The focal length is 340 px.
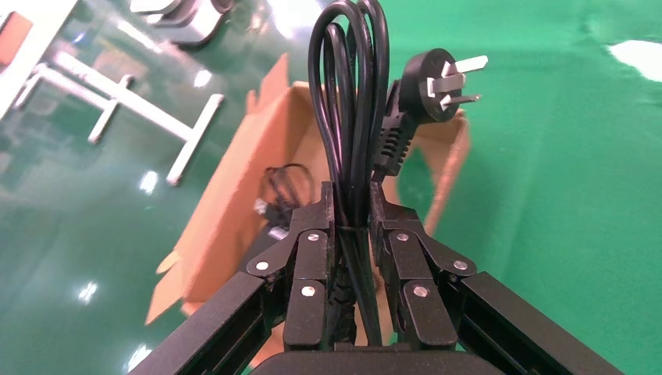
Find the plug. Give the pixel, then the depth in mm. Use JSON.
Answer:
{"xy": [439, 82], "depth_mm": 199}

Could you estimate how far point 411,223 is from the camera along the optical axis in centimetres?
13.0

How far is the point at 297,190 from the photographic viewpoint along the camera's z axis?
337 millimetres

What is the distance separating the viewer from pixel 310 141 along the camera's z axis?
0.353 m

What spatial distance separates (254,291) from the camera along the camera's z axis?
9.7 cm

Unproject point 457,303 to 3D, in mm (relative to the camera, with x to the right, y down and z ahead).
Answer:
(39, 34, 104)

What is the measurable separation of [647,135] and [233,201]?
0.327 meters

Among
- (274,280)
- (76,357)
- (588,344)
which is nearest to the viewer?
(274,280)

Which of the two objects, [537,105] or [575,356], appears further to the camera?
[537,105]

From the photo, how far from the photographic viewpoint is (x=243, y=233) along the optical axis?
13.01 inches

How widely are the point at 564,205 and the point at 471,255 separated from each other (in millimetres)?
76

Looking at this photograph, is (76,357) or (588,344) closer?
(588,344)

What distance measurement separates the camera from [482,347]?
0.099m

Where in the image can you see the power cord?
(349, 94)

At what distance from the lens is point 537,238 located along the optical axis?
0.249 meters

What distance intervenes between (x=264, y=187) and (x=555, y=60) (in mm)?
280

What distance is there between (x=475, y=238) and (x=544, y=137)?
9.9 cm

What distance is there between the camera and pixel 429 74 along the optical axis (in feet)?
0.651

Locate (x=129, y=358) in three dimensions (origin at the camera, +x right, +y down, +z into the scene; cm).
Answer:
(-23.3, 19.3, 38.7)
